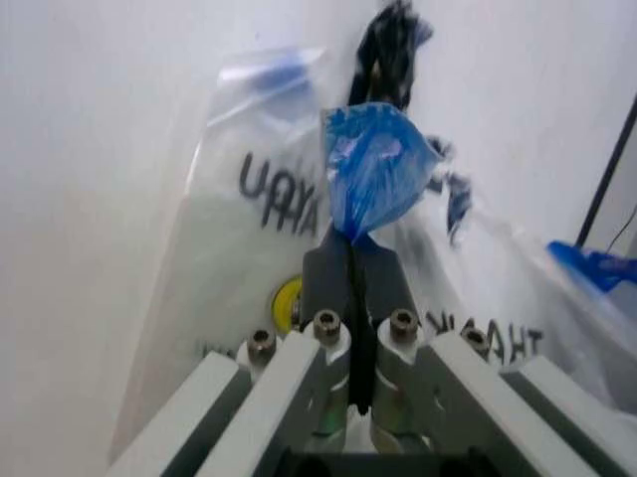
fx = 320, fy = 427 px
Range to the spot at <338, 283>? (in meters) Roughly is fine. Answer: Approximately 0.11m
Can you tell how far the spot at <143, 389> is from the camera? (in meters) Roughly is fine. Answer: Approximately 0.29m
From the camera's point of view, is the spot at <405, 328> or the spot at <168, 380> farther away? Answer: The spot at <168, 380>
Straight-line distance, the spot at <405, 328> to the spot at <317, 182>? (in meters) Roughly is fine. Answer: Approximately 0.25m
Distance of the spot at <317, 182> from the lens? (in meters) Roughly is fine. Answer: Approximately 0.33m
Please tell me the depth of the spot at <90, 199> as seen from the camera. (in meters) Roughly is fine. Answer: Approximately 0.28m
